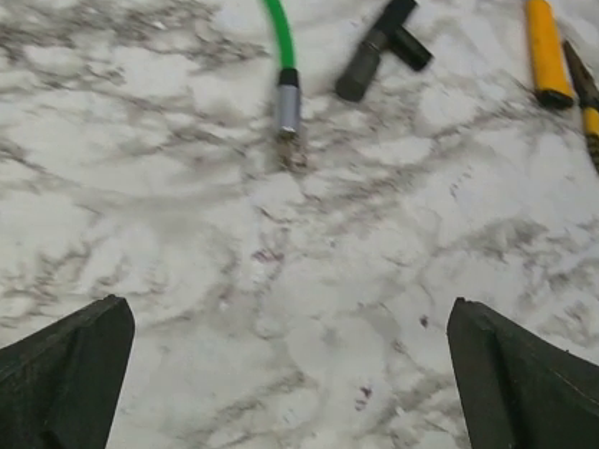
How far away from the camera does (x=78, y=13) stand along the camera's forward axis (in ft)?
1.396

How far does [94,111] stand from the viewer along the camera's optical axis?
1.357ft

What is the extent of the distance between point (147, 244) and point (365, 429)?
0.715 ft

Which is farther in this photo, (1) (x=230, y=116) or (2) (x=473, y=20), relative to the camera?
(2) (x=473, y=20)

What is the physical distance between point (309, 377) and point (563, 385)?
35.2 centimetres

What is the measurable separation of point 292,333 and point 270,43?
0.789 ft

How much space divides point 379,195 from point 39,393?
402 mm

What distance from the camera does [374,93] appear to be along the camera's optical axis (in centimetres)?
50.3

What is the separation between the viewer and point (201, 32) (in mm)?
458

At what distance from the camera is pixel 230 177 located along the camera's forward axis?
1.439 feet

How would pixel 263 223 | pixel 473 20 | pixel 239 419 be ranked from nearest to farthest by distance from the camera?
1. pixel 239 419
2. pixel 263 223
3. pixel 473 20

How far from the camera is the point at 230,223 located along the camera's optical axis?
43.1cm

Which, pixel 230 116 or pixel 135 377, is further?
pixel 230 116

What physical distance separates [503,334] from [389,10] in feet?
1.466

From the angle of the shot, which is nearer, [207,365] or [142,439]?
[142,439]

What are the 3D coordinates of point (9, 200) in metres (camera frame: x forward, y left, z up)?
(0.381, 0.194, 0.016)

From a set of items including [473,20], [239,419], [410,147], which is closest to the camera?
[239,419]

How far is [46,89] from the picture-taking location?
0.405 meters

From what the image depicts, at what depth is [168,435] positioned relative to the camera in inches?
15.04

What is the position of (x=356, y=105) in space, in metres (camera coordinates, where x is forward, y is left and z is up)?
(0.494, -0.050, 0.104)

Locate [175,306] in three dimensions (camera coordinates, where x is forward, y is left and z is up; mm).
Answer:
(403, 88, -59)

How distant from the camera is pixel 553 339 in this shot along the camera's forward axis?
0.514 meters

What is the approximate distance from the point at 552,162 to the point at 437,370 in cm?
25.1
